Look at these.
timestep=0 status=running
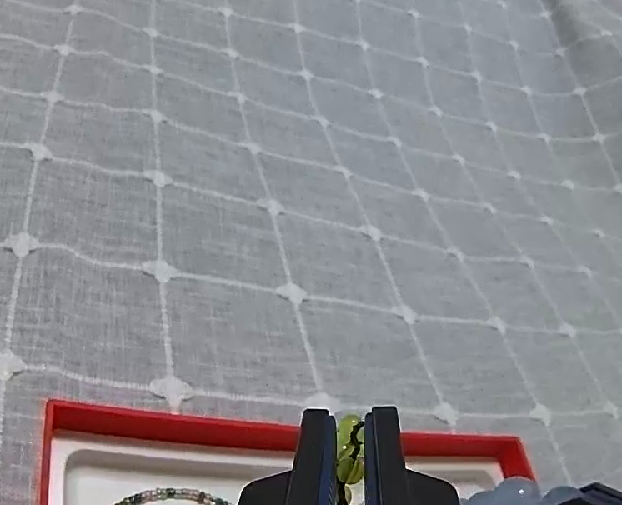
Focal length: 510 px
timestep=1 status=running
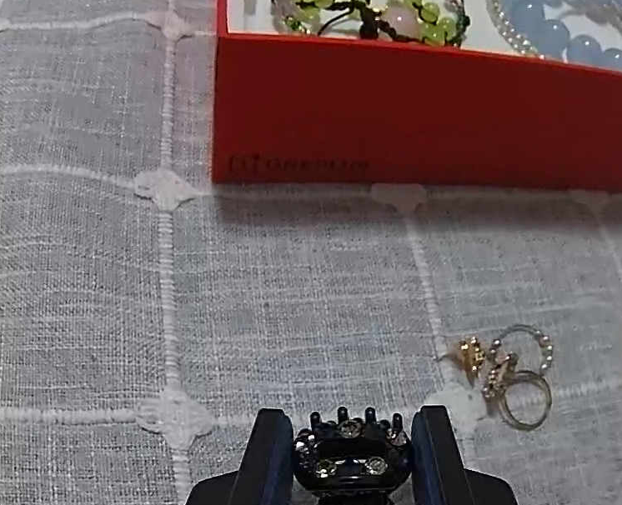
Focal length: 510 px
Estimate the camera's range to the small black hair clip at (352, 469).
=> ~11.0 centimetres
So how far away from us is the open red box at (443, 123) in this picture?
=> ~16.3 centimetres
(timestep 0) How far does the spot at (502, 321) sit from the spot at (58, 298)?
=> ~27.4 centimetres
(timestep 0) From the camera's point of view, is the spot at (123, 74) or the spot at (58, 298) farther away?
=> the spot at (123, 74)
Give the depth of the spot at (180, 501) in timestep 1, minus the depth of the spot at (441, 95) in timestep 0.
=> -47.9 centimetres
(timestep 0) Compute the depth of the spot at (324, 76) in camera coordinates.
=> ~54.5 centimetres
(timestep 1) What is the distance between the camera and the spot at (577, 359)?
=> ~16.3 centimetres
